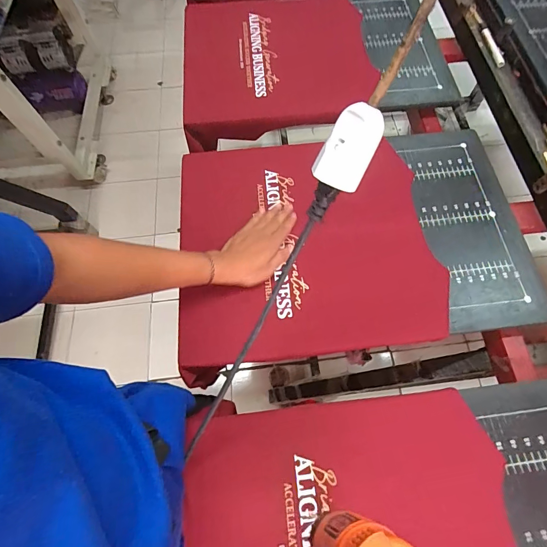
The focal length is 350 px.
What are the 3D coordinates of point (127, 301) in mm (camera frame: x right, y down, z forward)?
(-614, 109, 1540)

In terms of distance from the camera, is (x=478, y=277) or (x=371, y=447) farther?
(x=478, y=277)

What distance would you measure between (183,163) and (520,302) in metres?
0.66

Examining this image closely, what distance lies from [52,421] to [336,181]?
0.952ft

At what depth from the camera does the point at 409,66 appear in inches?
29.84

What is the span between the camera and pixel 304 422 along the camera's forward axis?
20.42 inches

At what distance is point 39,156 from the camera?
1572mm

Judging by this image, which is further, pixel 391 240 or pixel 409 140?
pixel 409 140

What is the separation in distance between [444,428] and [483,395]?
88mm

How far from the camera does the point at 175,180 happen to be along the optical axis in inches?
72.11

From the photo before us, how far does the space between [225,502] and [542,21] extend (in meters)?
1.23

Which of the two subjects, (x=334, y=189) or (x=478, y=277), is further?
(x=478, y=277)

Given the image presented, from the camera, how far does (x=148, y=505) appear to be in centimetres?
36.4

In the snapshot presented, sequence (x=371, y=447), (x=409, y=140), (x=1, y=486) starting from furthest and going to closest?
(x=409, y=140)
(x=371, y=447)
(x=1, y=486)

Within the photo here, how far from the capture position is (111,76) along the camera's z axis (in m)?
2.22

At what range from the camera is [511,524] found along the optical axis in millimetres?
467

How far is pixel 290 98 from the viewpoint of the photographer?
2.448 ft

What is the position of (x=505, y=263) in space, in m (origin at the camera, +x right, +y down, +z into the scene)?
(0.397, -0.019, 0.588)

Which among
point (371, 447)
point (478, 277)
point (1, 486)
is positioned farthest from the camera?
point (478, 277)

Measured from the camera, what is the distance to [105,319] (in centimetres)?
156.2

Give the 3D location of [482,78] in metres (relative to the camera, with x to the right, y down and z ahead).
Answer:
(0.493, -0.460, 0.775)

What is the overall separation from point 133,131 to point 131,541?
2.18 meters

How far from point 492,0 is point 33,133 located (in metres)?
1.65
